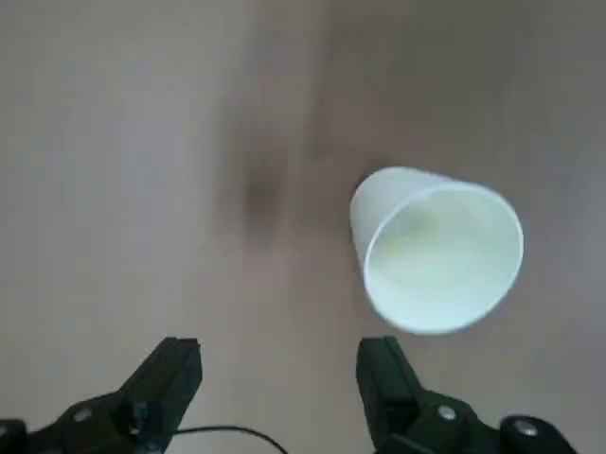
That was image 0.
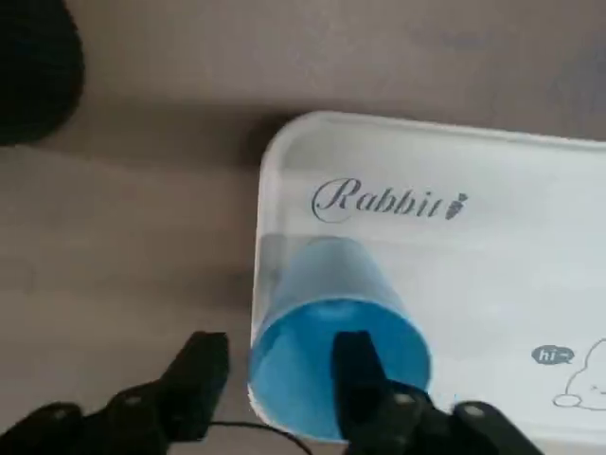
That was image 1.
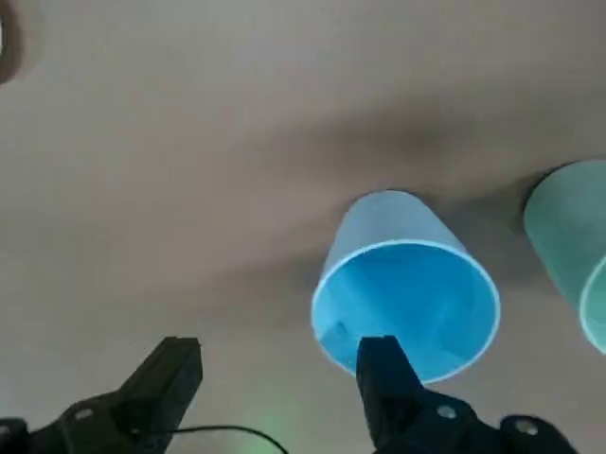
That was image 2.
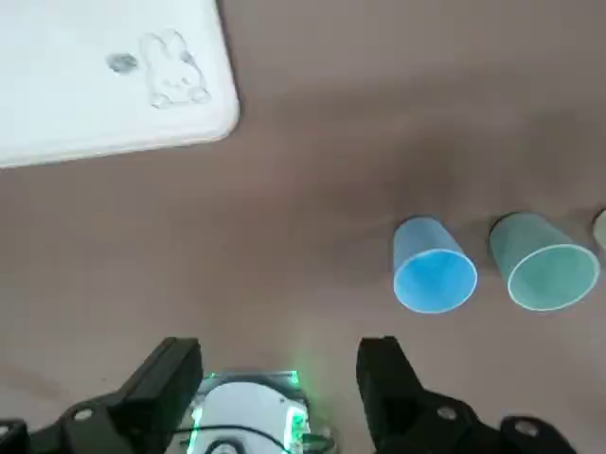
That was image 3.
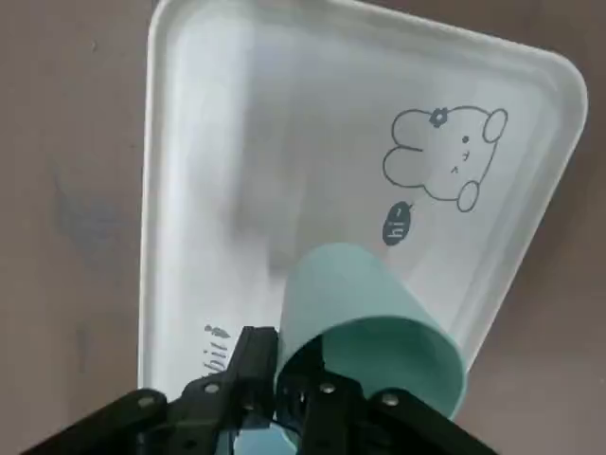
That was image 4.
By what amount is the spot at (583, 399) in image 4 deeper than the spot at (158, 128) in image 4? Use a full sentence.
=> Behind the spot at (158, 128) in image 4, at a greater camera distance, sits the spot at (583, 399) in image 4, by 5 inches.
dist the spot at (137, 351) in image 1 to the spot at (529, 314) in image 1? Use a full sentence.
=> The distance separating the spot at (137, 351) in image 1 and the spot at (529, 314) in image 1 is roughly 10 inches.
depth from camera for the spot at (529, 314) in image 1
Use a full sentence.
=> The distance from the camera to the spot at (529, 314) in image 1 comes out to 9 inches.
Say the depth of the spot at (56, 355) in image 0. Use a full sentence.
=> The range from the camera to the spot at (56, 355) in image 0 is 10 inches.
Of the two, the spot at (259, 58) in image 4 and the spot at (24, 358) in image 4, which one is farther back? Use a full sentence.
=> Of the spot at (259, 58) in image 4 and the spot at (24, 358) in image 4, the one farther from the camera is the spot at (24, 358) in image 4.
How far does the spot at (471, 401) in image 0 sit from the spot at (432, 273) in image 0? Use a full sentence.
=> The spot at (432, 273) in image 0 and the spot at (471, 401) in image 0 sit about 7 inches from each other.
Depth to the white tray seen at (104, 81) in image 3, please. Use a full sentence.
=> The distance from the camera to the white tray seen at (104, 81) in image 3 comes out to 14 inches.
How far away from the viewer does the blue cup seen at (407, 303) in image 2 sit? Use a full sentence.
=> The scene depth at the blue cup seen at (407, 303) in image 2 is 8 inches.
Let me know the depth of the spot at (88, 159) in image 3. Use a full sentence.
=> The picture puts the spot at (88, 159) in image 3 at a depth of 15 inches.
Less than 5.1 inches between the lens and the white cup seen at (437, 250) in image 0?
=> no
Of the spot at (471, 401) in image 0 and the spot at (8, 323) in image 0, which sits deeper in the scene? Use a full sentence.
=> Between the spot at (471, 401) in image 0 and the spot at (8, 323) in image 0, the greater distance from the camera belongs to the spot at (471, 401) in image 0.
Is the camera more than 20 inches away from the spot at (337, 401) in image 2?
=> no
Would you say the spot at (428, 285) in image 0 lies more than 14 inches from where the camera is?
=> no
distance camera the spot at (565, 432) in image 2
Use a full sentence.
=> The spot at (565, 432) in image 2 is at a depth of 11 inches.
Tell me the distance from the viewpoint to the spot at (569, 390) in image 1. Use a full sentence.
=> The z-distance from the camera to the spot at (569, 390) in image 1 is 10 inches.
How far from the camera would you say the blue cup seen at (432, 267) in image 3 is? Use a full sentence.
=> The blue cup seen at (432, 267) in image 3 is at a depth of 16 inches.
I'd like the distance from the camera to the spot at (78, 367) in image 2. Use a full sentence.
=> Relative to the camera, the spot at (78, 367) in image 2 sits at a depth of 12 inches.
